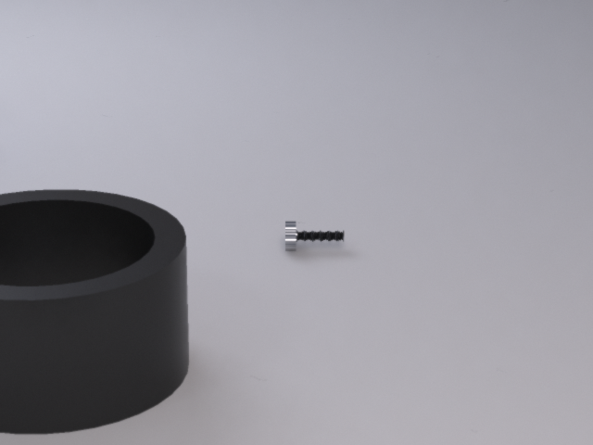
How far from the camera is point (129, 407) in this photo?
571 millimetres

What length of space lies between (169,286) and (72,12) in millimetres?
500

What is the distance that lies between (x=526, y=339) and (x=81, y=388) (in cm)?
16.8

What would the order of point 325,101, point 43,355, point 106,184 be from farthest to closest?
point 325,101 > point 106,184 > point 43,355

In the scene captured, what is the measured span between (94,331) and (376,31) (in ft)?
1.592

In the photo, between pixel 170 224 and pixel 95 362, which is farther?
pixel 170 224

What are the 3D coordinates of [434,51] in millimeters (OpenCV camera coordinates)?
(77, -96, 966)

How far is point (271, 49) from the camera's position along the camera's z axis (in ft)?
3.179

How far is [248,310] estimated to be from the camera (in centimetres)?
65.0

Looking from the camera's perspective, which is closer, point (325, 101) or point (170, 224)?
point (170, 224)

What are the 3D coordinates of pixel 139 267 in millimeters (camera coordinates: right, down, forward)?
(-52, 15, 567)

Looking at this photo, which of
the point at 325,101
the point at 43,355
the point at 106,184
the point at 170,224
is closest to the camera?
the point at 43,355

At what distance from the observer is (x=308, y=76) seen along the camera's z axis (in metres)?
0.922

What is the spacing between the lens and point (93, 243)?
627 mm

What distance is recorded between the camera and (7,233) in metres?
0.623

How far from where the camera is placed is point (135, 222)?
2.007 feet

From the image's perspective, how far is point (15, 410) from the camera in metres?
0.558

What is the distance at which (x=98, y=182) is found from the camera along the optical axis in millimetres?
775

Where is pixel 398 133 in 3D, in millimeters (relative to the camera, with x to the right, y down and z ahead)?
(50, -43, 838)

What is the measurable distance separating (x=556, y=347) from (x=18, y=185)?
0.888 feet

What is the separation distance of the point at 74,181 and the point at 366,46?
255 millimetres
